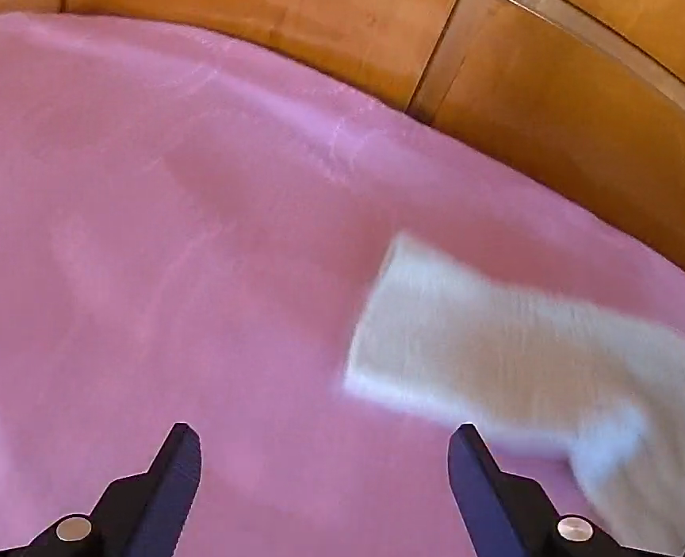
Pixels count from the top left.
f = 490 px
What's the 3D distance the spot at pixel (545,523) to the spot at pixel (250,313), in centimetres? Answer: About 13.4 centimetres, straight-line.
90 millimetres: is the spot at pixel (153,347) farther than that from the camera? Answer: yes
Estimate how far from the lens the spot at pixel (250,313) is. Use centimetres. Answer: Looks like 18.3 centimetres.
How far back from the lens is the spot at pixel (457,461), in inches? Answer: Its depth is about 4.1 inches.
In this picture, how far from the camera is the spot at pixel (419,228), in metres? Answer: Close to 0.245 metres.
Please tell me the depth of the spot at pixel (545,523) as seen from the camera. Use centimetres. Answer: Its depth is about 7.5 centimetres.
